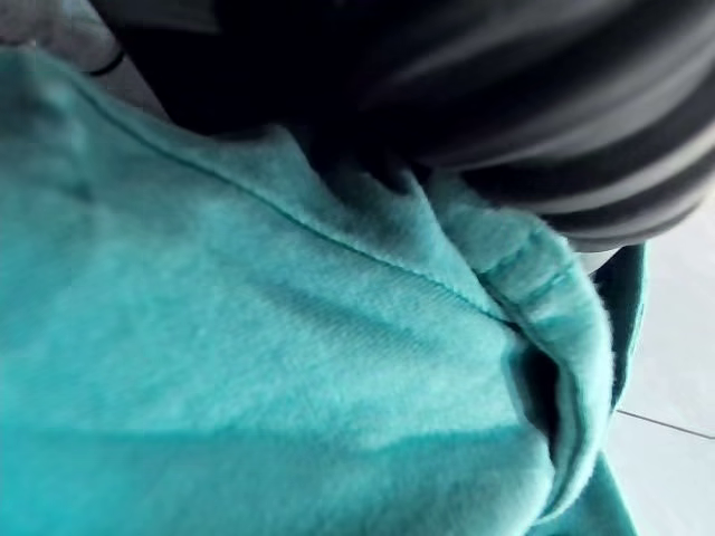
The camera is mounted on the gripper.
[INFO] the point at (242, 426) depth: 6.0 centimeters
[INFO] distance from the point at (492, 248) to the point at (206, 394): 5.8 centimeters
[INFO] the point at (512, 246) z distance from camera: 6.2 centimeters
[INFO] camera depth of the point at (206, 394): 5.9 centimeters
